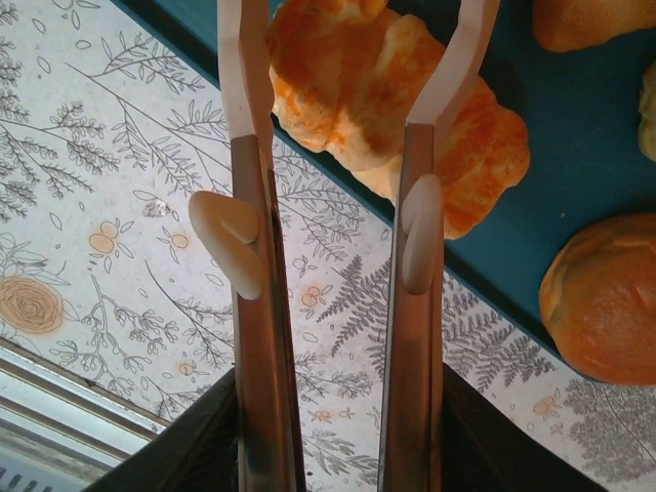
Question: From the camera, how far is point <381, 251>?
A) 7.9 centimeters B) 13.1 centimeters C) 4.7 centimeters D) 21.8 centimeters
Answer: D) 21.8 centimeters

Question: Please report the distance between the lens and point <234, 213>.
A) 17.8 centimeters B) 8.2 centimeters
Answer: B) 8.2 centimeters

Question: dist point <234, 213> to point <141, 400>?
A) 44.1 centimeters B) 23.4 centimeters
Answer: B) 23.4 centimeters

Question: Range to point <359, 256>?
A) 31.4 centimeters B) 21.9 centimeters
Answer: B) 21.9 centimeters

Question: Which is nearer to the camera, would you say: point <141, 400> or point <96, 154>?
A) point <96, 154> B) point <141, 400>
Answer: A) point <96, 154>

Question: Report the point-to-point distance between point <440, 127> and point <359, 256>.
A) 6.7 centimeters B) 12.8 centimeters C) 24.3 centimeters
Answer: B) 12.8 centimeters

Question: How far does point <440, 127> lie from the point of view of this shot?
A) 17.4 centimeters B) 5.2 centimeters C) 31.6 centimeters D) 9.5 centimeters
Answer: D) 9.5 centimeters

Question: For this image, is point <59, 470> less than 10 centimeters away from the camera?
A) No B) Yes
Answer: A) No

